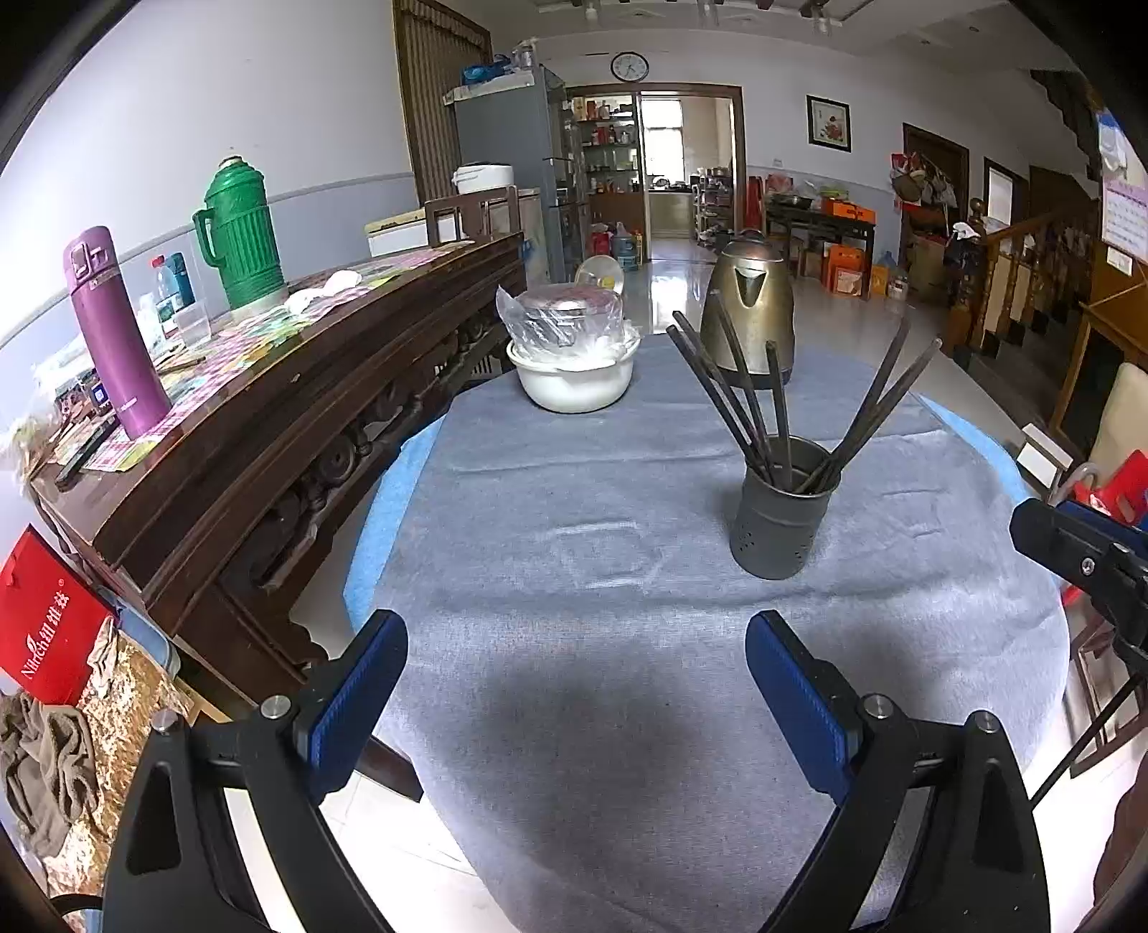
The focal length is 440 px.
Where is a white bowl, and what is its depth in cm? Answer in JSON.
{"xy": [560, 390], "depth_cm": 55.5}
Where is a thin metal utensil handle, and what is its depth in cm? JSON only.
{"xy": [683, 351], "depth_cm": 25.4}
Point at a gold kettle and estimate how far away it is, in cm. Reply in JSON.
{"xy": [751, 276], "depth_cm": 51.4}
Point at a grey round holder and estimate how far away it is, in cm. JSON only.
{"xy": [775, 526], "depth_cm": 31.5}
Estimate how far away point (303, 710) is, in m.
0.065
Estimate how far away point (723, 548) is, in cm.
38.5
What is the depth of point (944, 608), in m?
0.288
